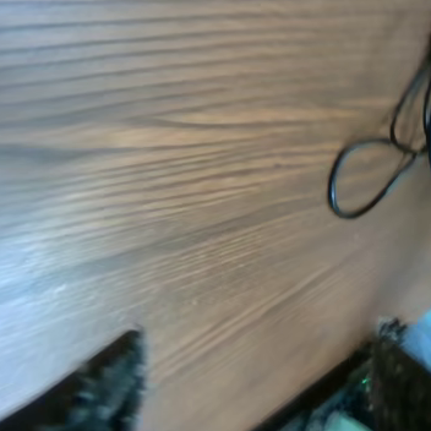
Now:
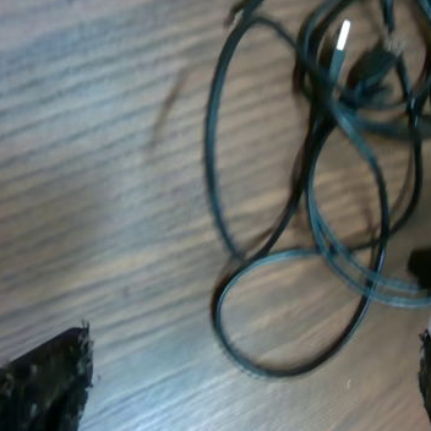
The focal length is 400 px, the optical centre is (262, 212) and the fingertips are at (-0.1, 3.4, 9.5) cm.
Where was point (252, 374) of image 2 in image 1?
[329, 212]
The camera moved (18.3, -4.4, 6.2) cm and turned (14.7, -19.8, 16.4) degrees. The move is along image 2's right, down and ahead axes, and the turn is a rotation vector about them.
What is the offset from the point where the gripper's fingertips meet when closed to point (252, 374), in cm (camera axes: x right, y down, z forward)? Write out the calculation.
In image 1: (329, 212)
Lens distortion: small
With the camera's turn undone = (329, 212) rotated by (-14.7, 19.8, -16.4) degrees = (503, 279)
Shift in x = 503 - 252 = 251 px
Pixels from centre = 503 - 262 = 241 px
Depth = (focal length * move right - pixels from centre * move ahead) / shift = (400 * 18.3 - 241 * 6.2) / 251 = (7320 - 1494.2) / 251 = 5825.8 / 251 = 23.2 cm
Right of the camera = (x - centre x) * depth / focal length = (252 - 262) * 23.2 / 400 = -0.6 cm
Down from the camera = (y - centre y) * depth / focal length = (374 - 212) * 23.2 / 400 = 9.4 cm
From the fingertips = (right, down, depth) - fingertips = (-0.6, 9.4, 23.2) - (-0.1, 3.4, 9.5) = (-0.5, 6.0, 13.7) cm
Between the fingers? no
